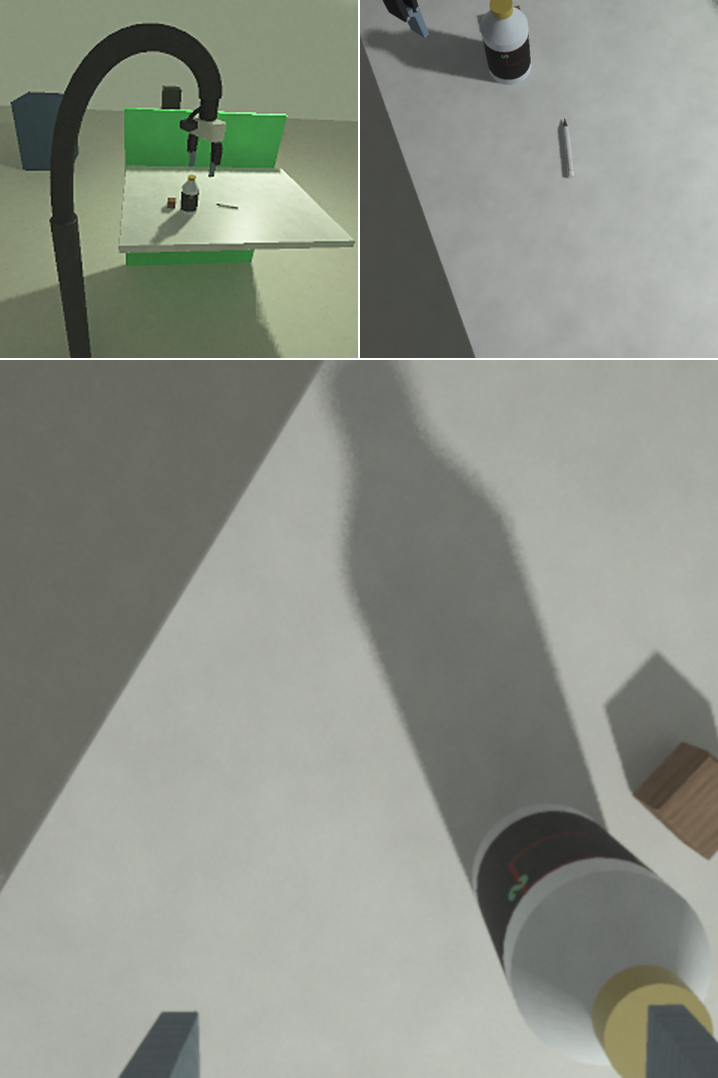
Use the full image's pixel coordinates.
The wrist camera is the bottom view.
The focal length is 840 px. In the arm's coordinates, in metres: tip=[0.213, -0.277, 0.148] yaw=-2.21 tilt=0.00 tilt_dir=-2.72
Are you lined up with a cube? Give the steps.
Cube: pixel (697, 799)
Going straight down, the gripper lands at: (395, 822)
Gap right in the image ≈ 0.122 m
Gap up in the image ≈ 0.016 m
Image right, in the arm's axes = (cos(yaw), sin(yaw)) = (cos(-2.21), sin(-2.21)) = (-0.597, -0.803)
Image up, in the arm's axes = (-sin(yaw), cos(yaw)) = (0.803, -0.597)
Move = gap right * image right + gap up * image up = 0.122 * (-0.597, -0.803) + 0.016 * (0.803, -0.597) = (-0.060, -0.108) m
New position = tip + move = (0.213, -0.277) + (-0.060, -0.108) = (0.153, -0.385) m
Length of the move = sqrt((-0.060)^2 + (-0.108)^2) = 0.124 m
Lined up (within 0.02 m)? 0.124 >= 0.02, so no
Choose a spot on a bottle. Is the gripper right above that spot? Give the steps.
Bottle: pixel (586, 936)
Going straight down, the gripper lands at: (395, 822)
Gap right in the image ≈ 0.055 m
Gap up in the image ≈ -0.007 m
Image right, in the arm's axes = (cos(yaw), sin(yaw)) = (cos(-2.21), sin(-2.21)) = (-0.597, -0.803)
Image up, in the arm's axes = (-sin(yaw), cos(yaw)) = (0.803, -0.597)
Move = gap right * image right + gap up * image up = 0.055 * (-0.597, -0.803) + (-0.007) * (0.803, -0.597) = (-0.038, -0.040) m
New position = tip + move = (0.213, -0.277) + (-0.038, -0.040) = (0.175, -0.317) m
Length of the move = sqrt((-0.038)^2 + (-0.040)^2) = 0.055 m
Lined up (within 0.02 m)? 0.055 >= 0.02, so no
